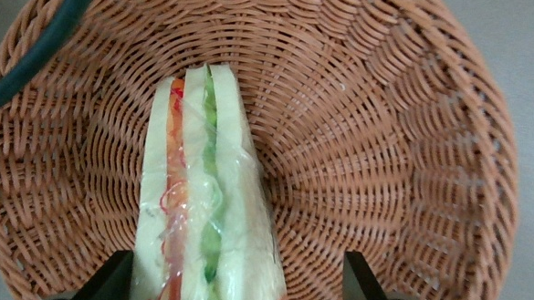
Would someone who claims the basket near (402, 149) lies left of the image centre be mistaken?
yes

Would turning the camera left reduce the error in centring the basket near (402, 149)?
no

